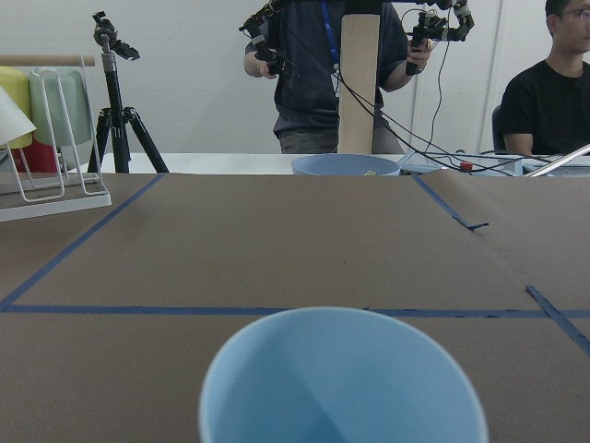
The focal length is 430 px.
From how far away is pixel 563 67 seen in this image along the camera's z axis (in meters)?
1.594

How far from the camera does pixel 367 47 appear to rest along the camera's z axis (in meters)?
1.168

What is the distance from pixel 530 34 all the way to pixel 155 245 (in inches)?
103.63

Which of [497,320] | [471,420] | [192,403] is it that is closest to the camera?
[471,420]

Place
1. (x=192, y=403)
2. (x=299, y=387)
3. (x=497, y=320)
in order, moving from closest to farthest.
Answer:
(x=299, y=387)
(x=192, y=403)
(x=497, y=320)

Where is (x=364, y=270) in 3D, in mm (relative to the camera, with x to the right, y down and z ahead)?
(60, 41, 372)

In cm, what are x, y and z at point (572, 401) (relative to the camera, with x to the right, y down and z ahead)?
(14.9, 9.5, 22.9)

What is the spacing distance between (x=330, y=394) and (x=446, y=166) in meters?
0.975

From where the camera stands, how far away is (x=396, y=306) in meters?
0.318

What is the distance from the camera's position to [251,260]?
39.0cm

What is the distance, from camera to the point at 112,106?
2.607ft

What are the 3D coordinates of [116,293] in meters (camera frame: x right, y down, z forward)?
(-0.139, 0.054, 0.334)

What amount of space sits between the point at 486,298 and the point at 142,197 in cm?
43.4

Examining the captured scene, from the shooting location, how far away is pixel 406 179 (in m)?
0.664

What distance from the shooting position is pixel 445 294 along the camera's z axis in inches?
13.15

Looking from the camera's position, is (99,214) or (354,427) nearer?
(354,427)

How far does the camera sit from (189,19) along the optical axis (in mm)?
2289

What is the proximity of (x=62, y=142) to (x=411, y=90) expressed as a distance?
224.5cm

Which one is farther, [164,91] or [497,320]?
[164,91]

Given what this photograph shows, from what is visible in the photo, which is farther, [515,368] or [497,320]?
[497,320]

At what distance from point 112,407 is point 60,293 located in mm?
144

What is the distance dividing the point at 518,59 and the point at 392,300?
2580 mm

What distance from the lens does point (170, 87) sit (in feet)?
7.902
